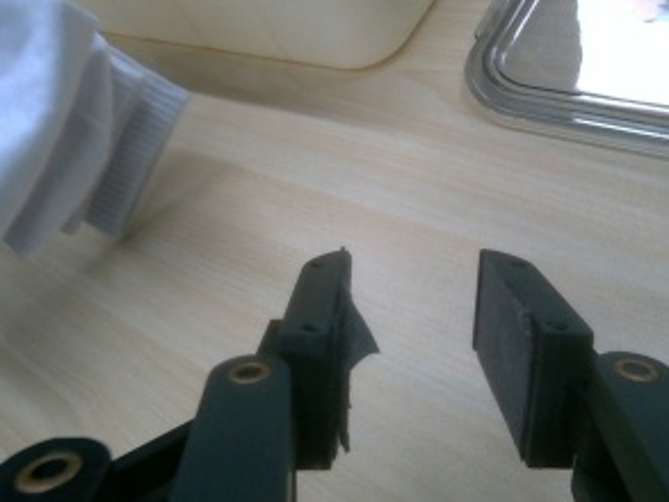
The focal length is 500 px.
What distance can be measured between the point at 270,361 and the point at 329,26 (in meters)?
0.18

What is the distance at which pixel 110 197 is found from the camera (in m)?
0.21

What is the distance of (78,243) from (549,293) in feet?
0.73

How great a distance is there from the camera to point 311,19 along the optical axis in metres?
0.21

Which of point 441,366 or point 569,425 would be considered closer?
point 569,425

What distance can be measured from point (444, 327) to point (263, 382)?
0.10 metres

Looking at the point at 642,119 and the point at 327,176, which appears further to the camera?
the point at 327,176

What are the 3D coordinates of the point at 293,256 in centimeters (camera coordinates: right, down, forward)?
(-1.5, 0.2, 19.1)

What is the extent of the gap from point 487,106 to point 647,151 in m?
0.06

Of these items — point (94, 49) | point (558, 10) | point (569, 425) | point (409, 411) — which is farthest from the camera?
point (558, 10)

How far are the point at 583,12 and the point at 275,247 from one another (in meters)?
0.16

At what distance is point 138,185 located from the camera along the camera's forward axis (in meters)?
0.21

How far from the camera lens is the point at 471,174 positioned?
0.18 m

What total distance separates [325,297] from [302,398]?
1.8 centimetres

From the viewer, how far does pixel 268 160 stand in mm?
222

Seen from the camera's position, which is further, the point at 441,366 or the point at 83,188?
the point at 83,188

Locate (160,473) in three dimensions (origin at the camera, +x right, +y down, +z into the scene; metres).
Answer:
(-0.022, 0.029, 0.065)

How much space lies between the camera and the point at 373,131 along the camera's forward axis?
8.22 inches

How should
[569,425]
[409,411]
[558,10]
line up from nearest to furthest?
[569,425]
[409,411]
[558,10]

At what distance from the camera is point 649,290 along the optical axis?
0.454 ft

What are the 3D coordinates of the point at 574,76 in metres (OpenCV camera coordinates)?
(0.092, -0.067, 0.183)

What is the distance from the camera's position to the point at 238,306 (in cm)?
18.8

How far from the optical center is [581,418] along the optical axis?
69mm
